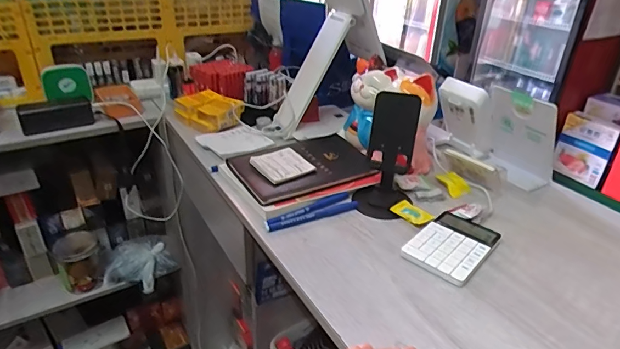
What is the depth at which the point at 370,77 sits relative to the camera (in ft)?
2.421

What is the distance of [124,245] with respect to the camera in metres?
1.138

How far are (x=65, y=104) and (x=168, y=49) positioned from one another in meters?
0.227

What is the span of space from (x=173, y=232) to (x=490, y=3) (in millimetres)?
1956

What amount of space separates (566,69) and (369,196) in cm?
177.8

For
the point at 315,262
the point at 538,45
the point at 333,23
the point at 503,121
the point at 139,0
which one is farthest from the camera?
the point at 538,45

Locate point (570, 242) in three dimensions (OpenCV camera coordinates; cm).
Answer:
(34.9, 9.1, 57.9)

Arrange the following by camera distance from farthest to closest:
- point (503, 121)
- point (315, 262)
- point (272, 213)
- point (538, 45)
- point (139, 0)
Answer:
1. point (538, 45)
2. point (139, 0)
3. point (503, 121)
4. point (272, 213)
5. point (315, 262)

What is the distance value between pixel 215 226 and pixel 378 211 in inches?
19.61

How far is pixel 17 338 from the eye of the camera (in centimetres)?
116.2

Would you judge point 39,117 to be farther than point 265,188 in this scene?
Yes

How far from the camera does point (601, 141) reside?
2008 millimetres

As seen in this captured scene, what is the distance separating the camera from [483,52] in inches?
91.16

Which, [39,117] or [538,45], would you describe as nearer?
[39,117]

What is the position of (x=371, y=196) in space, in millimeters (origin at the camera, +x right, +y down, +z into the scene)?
(92, 33, 652)

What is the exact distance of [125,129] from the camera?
0.857 meters

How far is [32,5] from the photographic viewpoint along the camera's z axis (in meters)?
0.691

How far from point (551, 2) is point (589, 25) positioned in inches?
7.58

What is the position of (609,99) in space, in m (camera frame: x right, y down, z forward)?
(1.480, -0.370, 2.136)

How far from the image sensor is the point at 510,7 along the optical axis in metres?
2.215

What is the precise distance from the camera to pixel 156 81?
0.924 meters

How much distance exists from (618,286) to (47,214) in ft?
3.602

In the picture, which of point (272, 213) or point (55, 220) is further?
point (55, 220)
